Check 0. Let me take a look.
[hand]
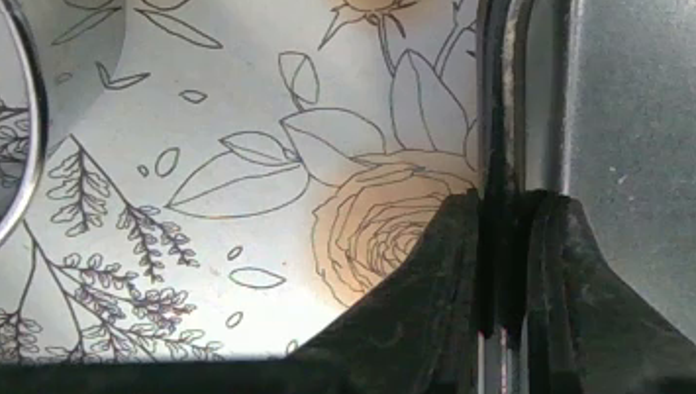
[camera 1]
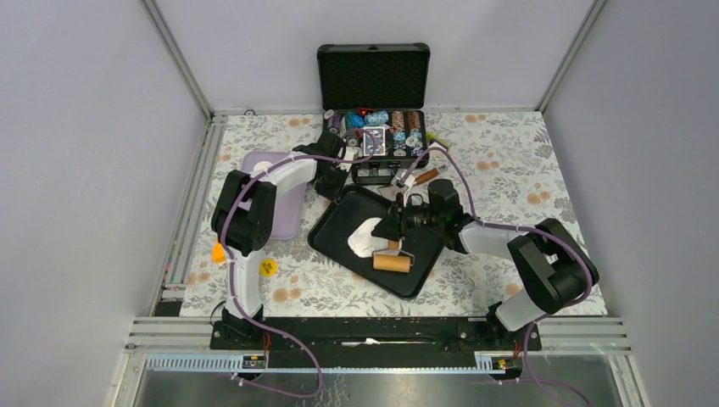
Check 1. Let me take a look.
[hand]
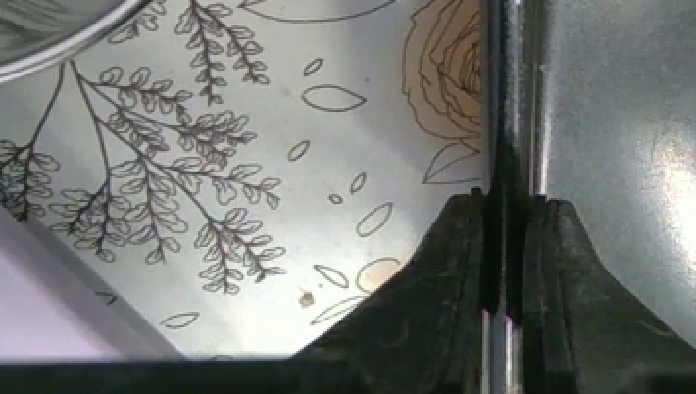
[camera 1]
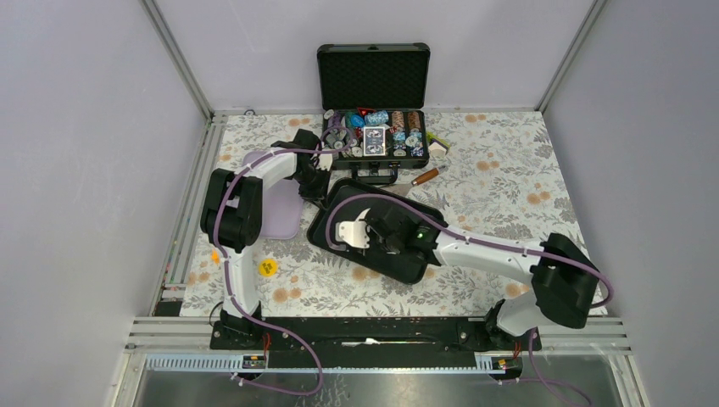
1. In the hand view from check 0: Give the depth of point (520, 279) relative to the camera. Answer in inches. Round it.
roughly 4 in
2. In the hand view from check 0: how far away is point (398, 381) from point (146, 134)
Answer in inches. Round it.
roughly 4 in
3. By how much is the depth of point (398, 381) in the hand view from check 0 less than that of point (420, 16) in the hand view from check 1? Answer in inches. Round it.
2 in
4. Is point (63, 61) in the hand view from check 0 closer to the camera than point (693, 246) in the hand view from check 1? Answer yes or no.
yes
